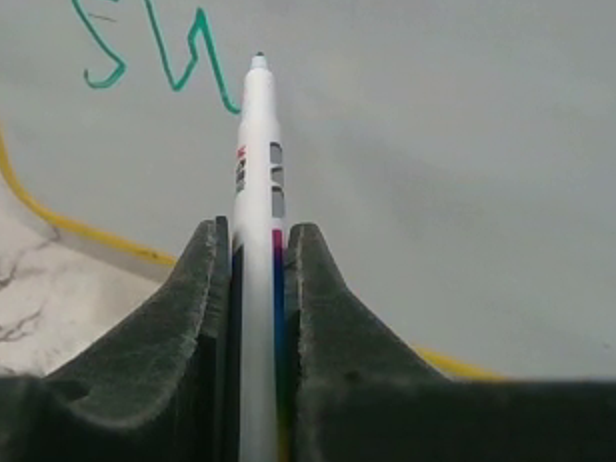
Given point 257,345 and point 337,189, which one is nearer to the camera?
point 257,345

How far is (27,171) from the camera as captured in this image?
1.041 ft

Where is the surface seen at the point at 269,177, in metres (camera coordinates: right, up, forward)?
(-0.008, 0.011, 0.161)

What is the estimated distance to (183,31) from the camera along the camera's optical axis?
231mm

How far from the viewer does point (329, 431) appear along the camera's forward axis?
36 millimetres

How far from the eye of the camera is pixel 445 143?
213 mm

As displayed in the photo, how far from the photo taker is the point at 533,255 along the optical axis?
22.4 cm

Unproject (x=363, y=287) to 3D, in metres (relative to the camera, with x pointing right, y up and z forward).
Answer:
(0.018, -0.018, 0.266)

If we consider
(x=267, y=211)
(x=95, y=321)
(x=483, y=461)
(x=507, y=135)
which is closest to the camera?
(x=483, y=461)

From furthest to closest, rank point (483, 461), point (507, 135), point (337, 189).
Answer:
point (337, 189), point (507, 135), point (483, 461)

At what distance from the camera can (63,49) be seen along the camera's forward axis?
0.26 meters

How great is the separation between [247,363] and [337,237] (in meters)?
0.14

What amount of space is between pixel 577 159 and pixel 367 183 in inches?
2.49

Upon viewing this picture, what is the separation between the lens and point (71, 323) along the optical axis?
0.33 m

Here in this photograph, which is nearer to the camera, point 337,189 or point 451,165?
point 451,165

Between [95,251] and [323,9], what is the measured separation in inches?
7.32

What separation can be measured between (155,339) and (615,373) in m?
0.18

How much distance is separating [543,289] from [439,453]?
0.674ft

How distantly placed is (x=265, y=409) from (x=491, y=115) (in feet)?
0.39

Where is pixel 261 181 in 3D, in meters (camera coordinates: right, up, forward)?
(-0.010, 0.010, 0.159)

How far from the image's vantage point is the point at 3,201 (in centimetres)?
36.8

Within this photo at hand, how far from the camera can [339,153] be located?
0.764ft

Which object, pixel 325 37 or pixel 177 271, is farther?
pixel 325 37
